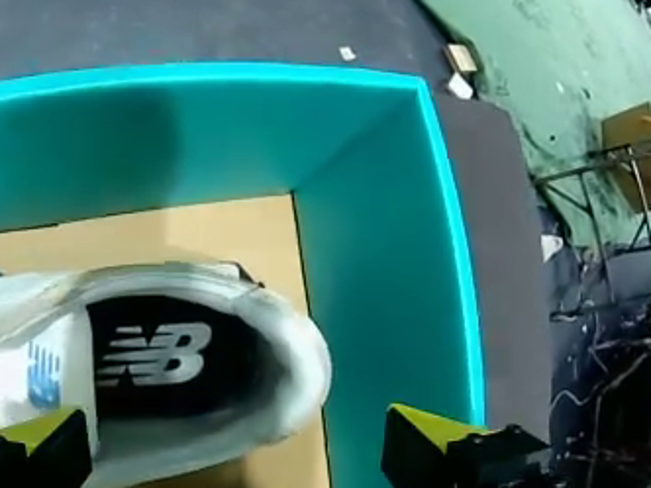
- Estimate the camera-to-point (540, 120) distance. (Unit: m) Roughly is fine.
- 1.78 metres
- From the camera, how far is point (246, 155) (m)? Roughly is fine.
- 0.18 metres
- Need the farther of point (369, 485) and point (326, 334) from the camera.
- point (326, 334)
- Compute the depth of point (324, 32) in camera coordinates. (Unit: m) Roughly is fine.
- 1.29 metres
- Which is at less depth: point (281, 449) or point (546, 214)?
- point (281, 449)
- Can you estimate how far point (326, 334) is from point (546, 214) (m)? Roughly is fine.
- 1.78 metres
